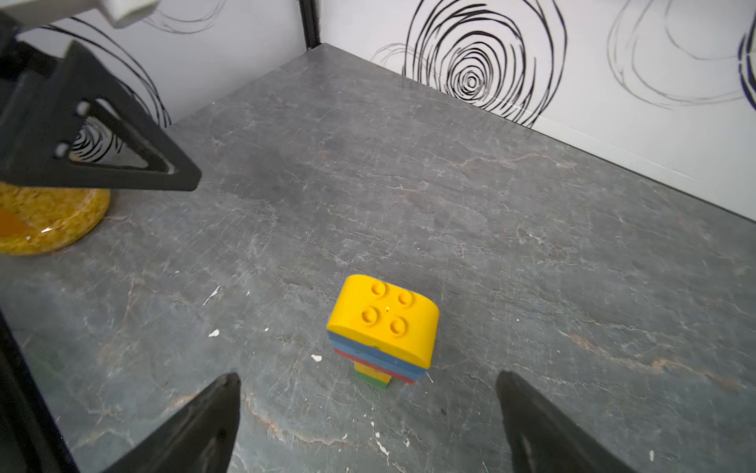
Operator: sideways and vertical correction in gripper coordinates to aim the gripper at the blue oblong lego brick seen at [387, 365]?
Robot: Right: 1.0 cm, then down: 5.8 cm.
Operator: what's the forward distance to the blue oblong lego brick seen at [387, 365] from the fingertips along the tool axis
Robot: 5.6 cm.
